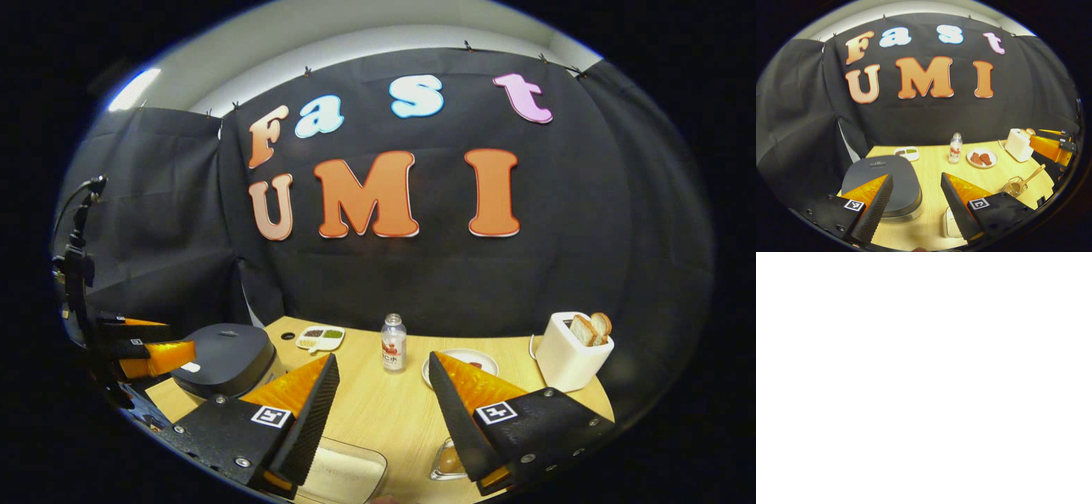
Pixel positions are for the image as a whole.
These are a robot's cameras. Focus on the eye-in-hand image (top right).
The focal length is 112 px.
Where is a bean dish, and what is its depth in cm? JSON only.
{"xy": [907, 153], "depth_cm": 72.7}
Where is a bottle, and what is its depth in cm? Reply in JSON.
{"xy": [955, 151], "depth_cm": 52.9}
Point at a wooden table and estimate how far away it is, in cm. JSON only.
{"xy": [931, 175], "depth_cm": 51.2}
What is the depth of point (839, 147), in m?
0.917
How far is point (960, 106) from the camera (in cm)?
66.5
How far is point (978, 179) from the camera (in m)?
0.417
